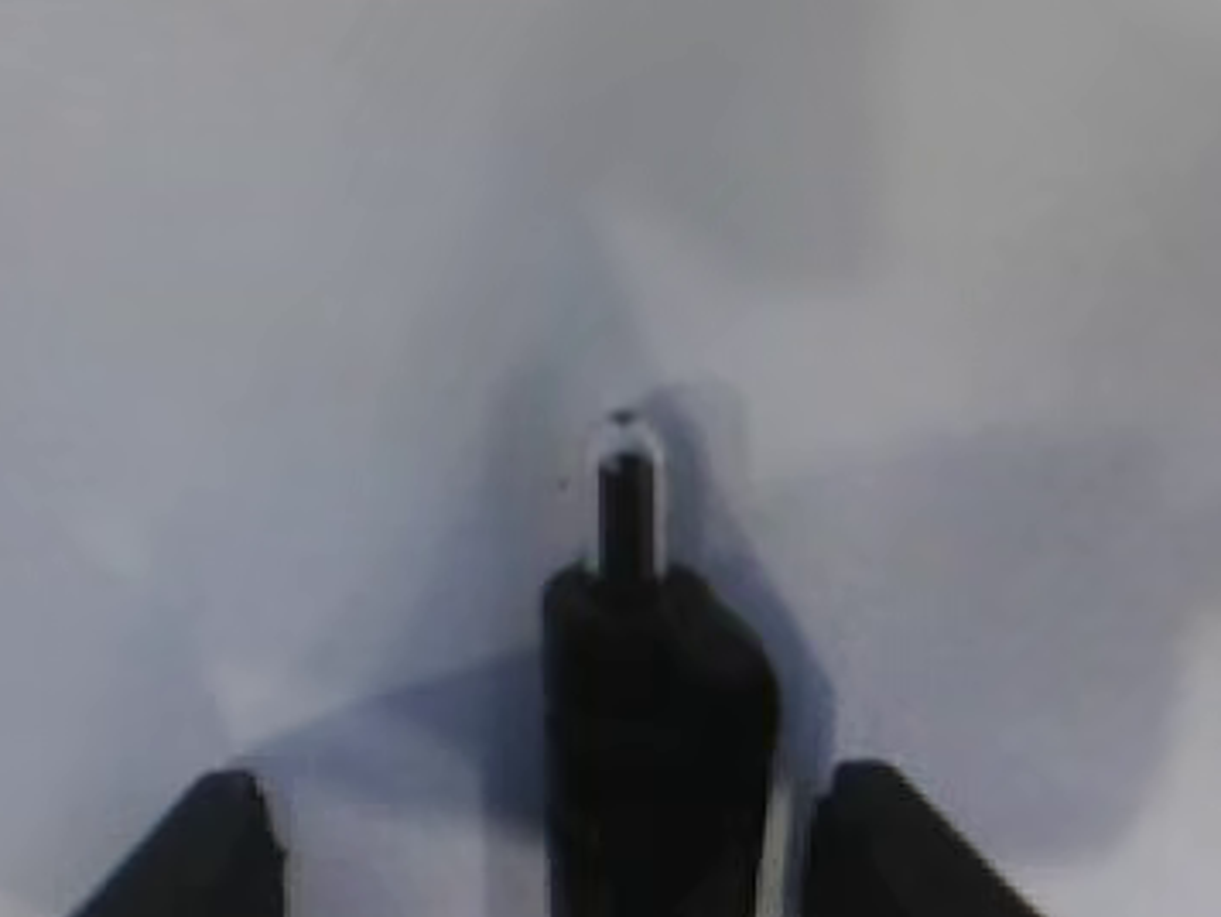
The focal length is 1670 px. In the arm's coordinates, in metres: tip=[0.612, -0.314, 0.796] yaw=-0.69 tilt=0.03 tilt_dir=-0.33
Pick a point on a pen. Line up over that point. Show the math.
Pen: pixel (661, 692)
Where the gripper would land: (535, 818)
Gap right in the picture: about 0.008 m
Gap up in the picture: about 0.014 m
Picture right, in the arm's axes = (cos(yaw), sin(yaw)) = (cos(-0.69), sin(-0.69)) = (0.771, -0.637)
Picture up, in the arm's axes = (-sin(yaw), cos(yaw)) = (0.637, 0.771)
Move = gap right * picture right + gap up * picture up = 0.008 * (0.771, -0.637) + 0.014 * (0.637, 0.771) = (0.015, 0.006) m
Target = tip + move = (0.612, -0.314) + (0.015, 0.006) = (0.627, -0.308) m
Distance to move = sqrt(0.015^2 + 0.006^2) = 0.016 m
Already lined up (within 0.02 m)? 0.016 < 0.02, so yes
